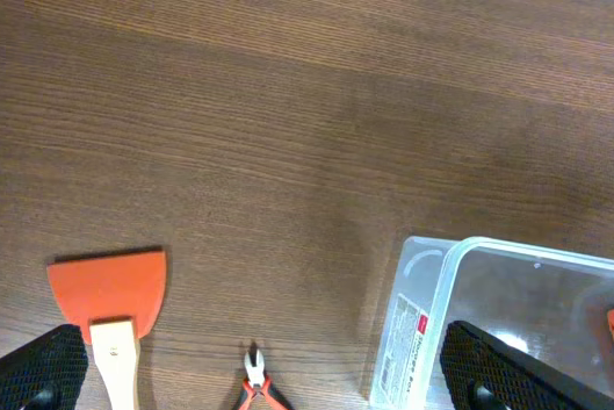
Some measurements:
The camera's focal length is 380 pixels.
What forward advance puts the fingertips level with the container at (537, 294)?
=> Still 0.205 m.
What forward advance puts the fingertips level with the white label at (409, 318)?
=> Still 0.145 m.
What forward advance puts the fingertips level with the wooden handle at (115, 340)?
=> Still 0.159 m.
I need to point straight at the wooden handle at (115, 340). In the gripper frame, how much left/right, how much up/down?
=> You'd move 0.124 m left and 0.161 m down.
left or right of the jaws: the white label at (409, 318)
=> For the white label at (409, 318), it's right.
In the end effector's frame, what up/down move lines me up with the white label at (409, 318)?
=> You'd move 0.124 m down.
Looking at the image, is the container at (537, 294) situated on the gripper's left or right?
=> Confirmed: right.
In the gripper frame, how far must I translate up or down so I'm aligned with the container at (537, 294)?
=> The gripper should go 0.149 m down.
